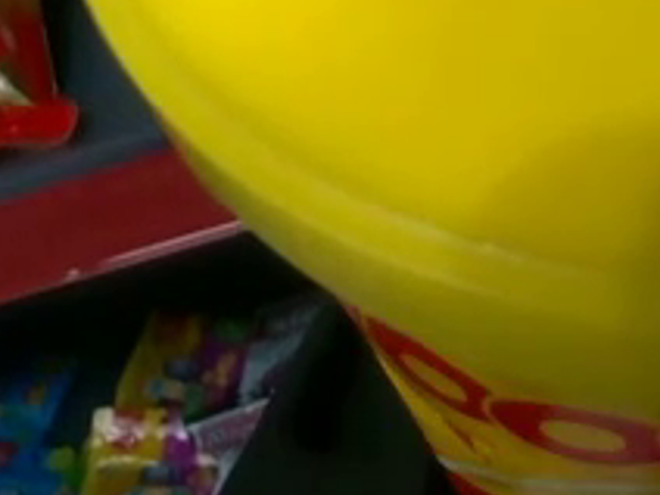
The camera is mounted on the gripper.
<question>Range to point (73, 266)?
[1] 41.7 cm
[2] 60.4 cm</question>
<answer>1</answer>
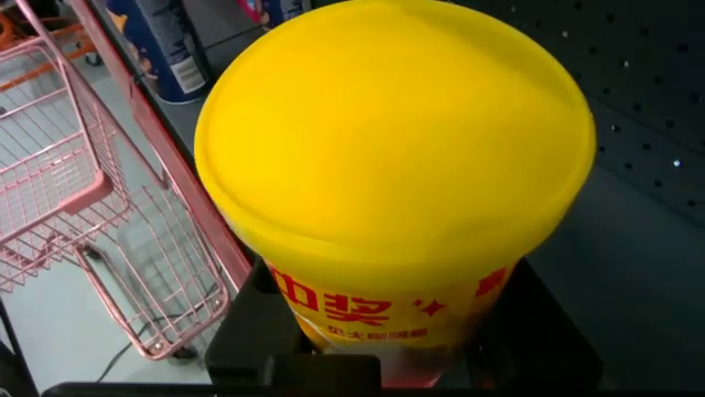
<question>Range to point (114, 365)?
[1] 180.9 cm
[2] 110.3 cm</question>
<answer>2</answer>
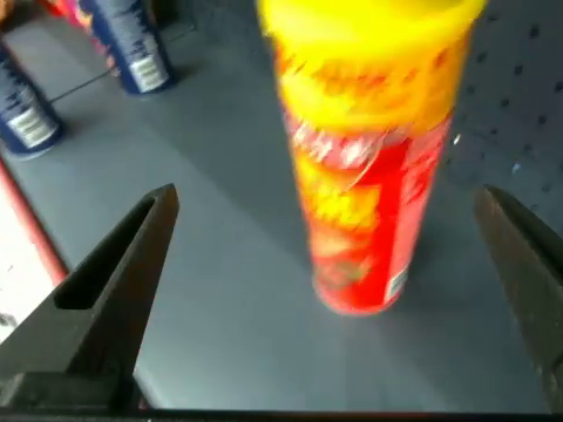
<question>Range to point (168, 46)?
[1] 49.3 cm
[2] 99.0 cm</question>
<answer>1</answer>
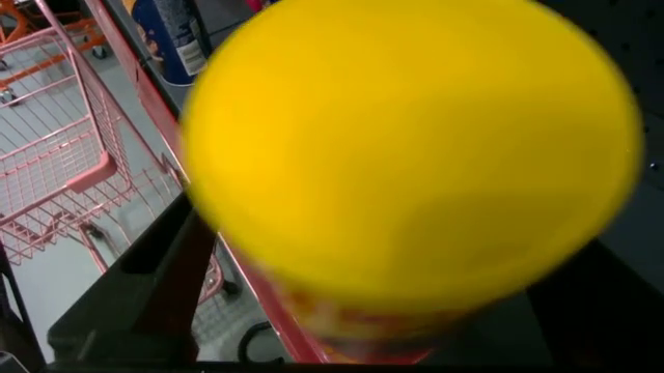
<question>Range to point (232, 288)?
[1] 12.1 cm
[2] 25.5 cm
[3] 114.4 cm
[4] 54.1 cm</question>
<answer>3</answer>
